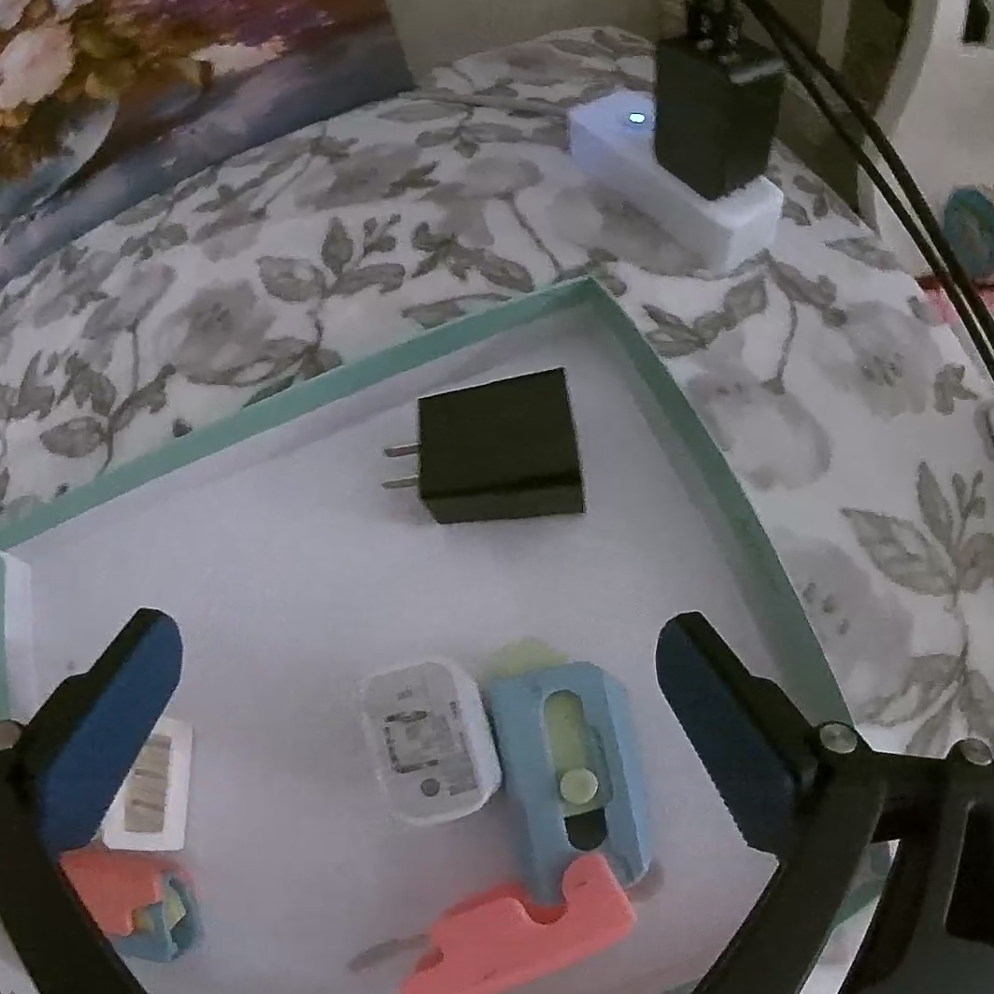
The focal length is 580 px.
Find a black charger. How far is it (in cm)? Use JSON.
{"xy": [498, 447], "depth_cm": 17.5}
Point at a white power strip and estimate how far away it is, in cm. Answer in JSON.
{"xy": [675, 190], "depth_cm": 21.7}
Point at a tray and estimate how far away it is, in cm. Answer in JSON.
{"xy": [311, 404], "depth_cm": 21.5}
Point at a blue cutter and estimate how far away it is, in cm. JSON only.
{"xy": [568, 769], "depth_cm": 13.6}
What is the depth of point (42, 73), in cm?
27.7
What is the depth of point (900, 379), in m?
0.177
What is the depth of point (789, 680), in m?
0.141
